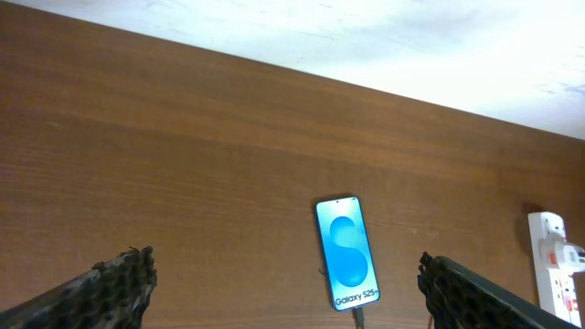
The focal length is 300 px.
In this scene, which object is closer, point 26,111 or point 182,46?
point 26,111

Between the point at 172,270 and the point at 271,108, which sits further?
the point at 271,108

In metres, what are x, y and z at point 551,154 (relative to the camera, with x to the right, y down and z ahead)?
(0.568, -0.022, 0.645)

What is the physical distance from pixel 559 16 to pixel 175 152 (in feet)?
1.731

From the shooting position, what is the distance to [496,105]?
1.884 ft

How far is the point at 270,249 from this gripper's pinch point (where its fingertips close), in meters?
0.340

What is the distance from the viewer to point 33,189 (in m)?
0.360

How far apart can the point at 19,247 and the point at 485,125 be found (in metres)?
0.787

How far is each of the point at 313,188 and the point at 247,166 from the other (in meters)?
0.107

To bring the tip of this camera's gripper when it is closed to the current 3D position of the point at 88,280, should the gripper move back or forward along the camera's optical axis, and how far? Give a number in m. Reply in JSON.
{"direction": "back", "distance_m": 0.023}

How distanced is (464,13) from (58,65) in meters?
0.543

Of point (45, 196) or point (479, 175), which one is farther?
point (479, 175)

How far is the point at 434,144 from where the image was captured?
55.8 cm

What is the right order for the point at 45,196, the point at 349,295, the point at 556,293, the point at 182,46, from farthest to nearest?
the point at 556,293
the point at 182,46
the point at 349,295
the point at 45,196

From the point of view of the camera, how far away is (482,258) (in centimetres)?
52.2

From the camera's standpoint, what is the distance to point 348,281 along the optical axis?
1.423 feet

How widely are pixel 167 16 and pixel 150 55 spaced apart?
0.067m

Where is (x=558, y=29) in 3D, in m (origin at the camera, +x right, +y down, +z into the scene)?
(0.345, -0.177, 0.384)

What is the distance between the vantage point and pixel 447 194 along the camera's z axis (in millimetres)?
537

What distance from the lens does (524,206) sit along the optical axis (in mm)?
583

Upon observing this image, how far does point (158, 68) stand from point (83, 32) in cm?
11.3

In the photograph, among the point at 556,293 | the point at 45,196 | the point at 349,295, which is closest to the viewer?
the point at 45,196

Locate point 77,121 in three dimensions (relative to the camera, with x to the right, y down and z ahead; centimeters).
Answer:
(-28.9, -5.9, 39.3)

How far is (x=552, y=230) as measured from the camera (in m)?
0.550

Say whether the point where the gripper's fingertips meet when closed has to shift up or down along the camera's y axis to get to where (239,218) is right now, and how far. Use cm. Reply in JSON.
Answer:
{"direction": "down", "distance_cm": 4.3}

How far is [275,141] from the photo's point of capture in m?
0.468

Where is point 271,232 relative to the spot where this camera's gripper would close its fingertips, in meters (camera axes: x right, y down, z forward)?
(-0.031, 0.064, 0.334)
